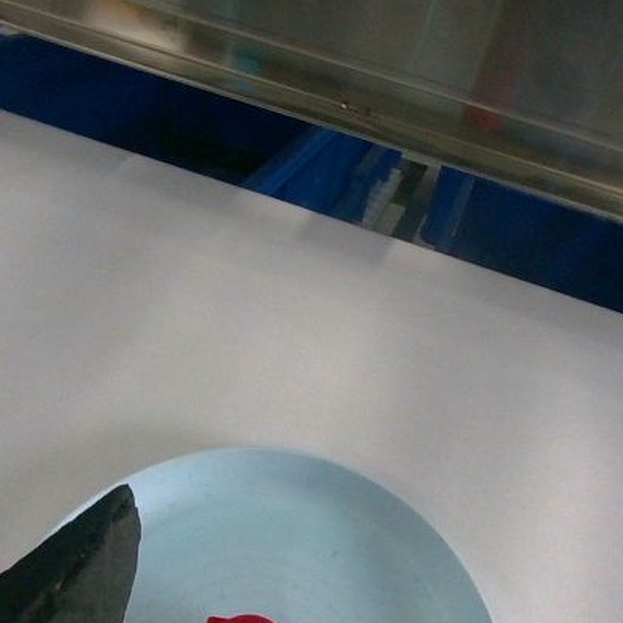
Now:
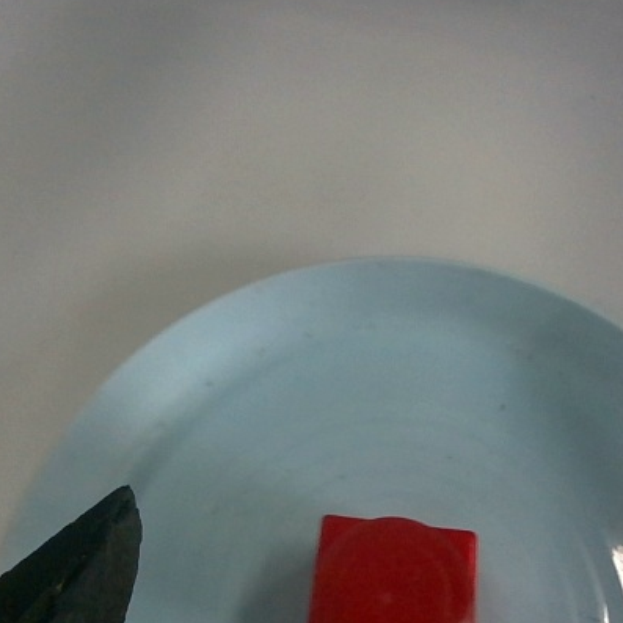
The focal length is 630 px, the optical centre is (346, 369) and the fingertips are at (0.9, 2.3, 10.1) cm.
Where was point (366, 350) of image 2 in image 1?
[247, 509]
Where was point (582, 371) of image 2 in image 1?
[389, 532]
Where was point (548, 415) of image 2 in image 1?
[364, 560]
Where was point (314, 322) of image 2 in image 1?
[213, 487]
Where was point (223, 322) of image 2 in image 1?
[150, 482]
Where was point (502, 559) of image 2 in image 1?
out of view
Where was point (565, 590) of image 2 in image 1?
out of view
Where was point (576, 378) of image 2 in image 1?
[384, 537]
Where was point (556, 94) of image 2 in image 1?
[391, 337]
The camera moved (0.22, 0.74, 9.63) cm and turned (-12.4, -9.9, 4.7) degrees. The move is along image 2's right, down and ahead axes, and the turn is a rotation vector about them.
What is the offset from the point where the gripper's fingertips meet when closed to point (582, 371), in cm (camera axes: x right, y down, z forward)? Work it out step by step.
In image 1: (389, 532)
Lens distortion: small
Corrected for the turn = (389, 532) rotated by (12.4, 9.9, -4.7) degrees = (506, 386)
Disparity in x = 506 - 582 = -76 px
Pixels from centre = 506 - 346 = 160 px
Depth = (focal length * move right - pixels from centre * move ahead) / disparity = (630 * 0.22 - 160 * 9.63) / (-76) = (138.6 - 1540.8) / (-76) = -1402.2 / (-76) = 18.4 cm
Right of the camera = (x - centre x) * depth / focal length = (582 - 346) * 18.4 / 630 = 6.9 cm
Down from the camera = (y - centre y) * depth / focal length = (371 - 369) * 18.4 / 630 = 0.1 cm
From the fingertips = (right, down, depth) - fingertips = (6.9, 0.1, 18.4) - (0.9, 2.3, 10.1) = (6.0, -2.2, 8.3) cm
Between the fingers? no
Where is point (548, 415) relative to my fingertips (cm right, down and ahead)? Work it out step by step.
In image 1: (364, 560)
Lens distortion: small
Corrected for the turn = (364, 560) rotated by (12.4, 9.9, -4.7) degrees = (482, 414)
Disparity in x = 482 - 548 = -66 px
Pixels from centre = 482 - 346 = 136 px
Depth = (focal length * move right - pixels from centre * move ahead) / disparity = (630 * 0.22 - 136 * 9.63) / (-66) = (138.6 - 1309.68) / (-66) = -1171.08 / (-66) = 17.7 cm
Right of the camera = (x - centre x) * depth / focal length = (548 - 346) * 17.7 / 630 = 5.7 cm
Down from the camera = (y - centre y) * depth / focal length = (415 - 369) * 17.7 / 630 = 1.3 cm
From the fingertips = (right, down, depth) - fingertips = (5.7, 1.3, 17.7) - (0.9, 2.3, 10.1) = (4.8, -1.0, 7.6) cm
Between the fingers? no
